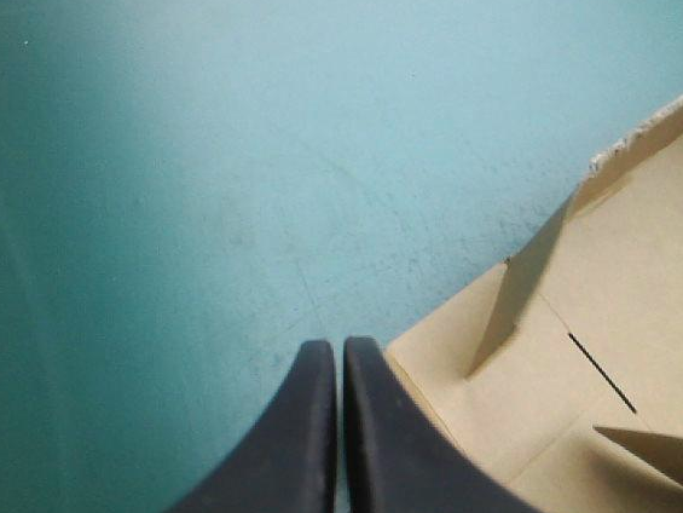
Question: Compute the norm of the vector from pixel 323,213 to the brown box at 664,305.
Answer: The distance of pixel 323,213 from the brown box at 664,305 is about 21.9 centimeters.

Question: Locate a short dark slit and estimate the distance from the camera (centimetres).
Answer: 601,370, 35.7 centimeters

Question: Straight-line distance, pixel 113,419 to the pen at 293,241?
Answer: I don't see a pen.

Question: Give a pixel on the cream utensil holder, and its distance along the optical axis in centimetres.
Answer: I don't see the cream utensil holder anywhere in the frame.

